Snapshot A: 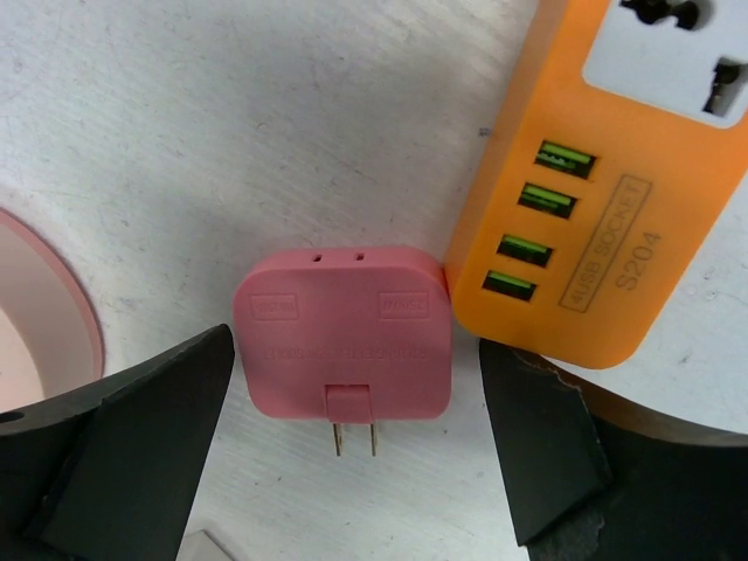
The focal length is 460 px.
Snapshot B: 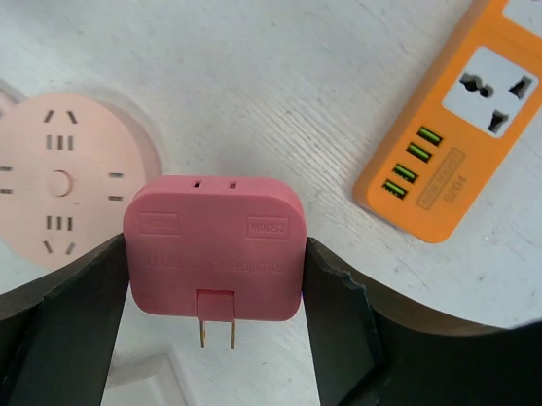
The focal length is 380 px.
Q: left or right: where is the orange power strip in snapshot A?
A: right
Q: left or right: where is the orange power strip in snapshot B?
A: right
